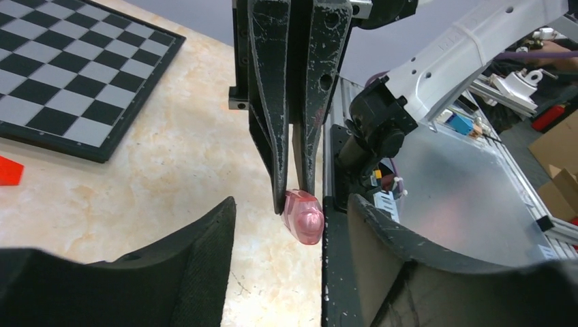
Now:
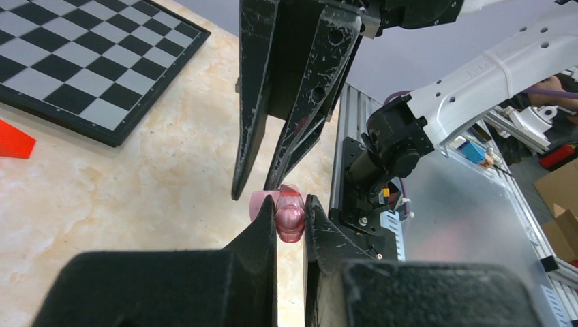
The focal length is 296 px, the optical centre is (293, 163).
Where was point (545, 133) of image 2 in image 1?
[531, 96]
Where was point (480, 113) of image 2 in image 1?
[459, 85]
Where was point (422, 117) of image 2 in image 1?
[402, 96]
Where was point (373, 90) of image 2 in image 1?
[357, 74]
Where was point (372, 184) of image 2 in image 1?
[362, 167]
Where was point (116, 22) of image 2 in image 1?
[88, 39]
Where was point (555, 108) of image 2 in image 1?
[540, 72]
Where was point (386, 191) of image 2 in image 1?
[377, 172]
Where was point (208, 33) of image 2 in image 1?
[183, 39]
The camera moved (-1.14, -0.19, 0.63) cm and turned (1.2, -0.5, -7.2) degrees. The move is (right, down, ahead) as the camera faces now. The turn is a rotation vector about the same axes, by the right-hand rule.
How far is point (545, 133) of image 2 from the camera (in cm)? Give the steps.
Match in image 1: (531, 96)
Lens distortion: small
With the camera's turn undone = (531, 96) rotated by (-1.2, 0.5, 7.2) degrees = (541, 133)
Disparity in x = 541 - 545 = -4 px, too small to triangulate
Estimated depth ~ 118.2 cm
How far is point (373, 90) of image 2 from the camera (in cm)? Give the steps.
Match in image 1: (357, 74)
Lens distortion: small
With the camera's turn undone = (357, 74) rotated by (-1.2, 0.5, 7.2) degrees = (370, 89)
Disparity in x = 370 - 373 = -3 px, too small to triangulate
Estimated depth ~ 72.6 cm
